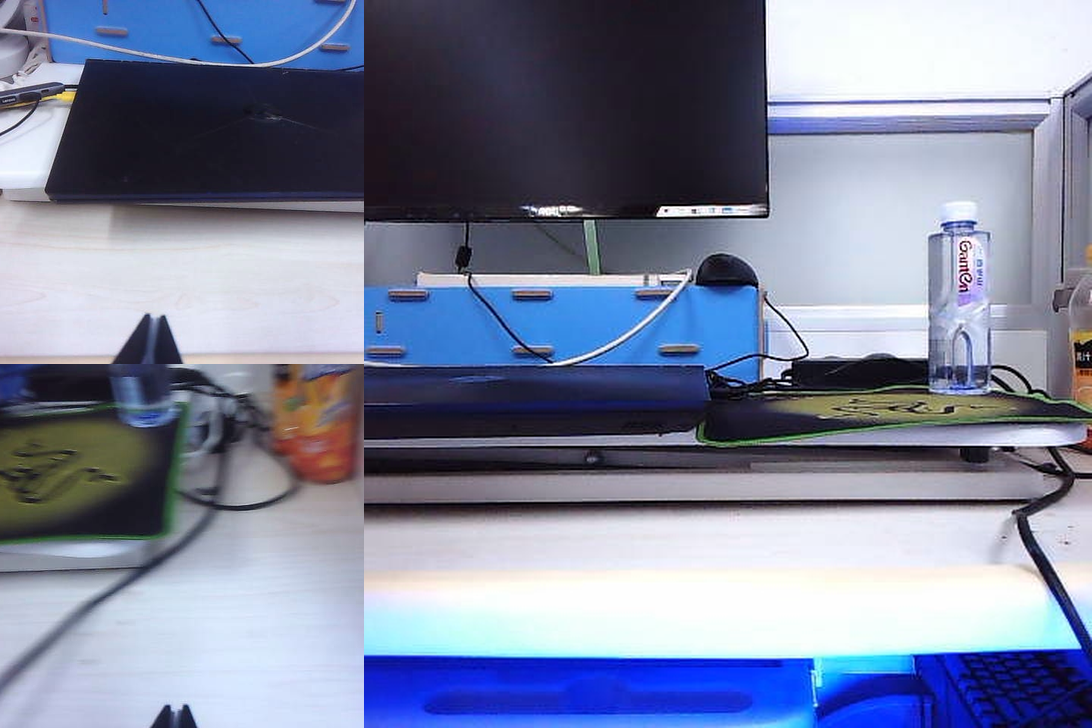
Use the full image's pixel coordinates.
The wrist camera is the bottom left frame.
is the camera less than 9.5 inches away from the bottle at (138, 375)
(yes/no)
No
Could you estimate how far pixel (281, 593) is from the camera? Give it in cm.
31 centimeters
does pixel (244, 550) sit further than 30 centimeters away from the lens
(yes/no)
Yes
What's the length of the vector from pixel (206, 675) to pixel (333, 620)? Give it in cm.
10 centimeters
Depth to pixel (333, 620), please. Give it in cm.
28 centimeters
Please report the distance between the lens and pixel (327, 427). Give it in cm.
39 centimeters
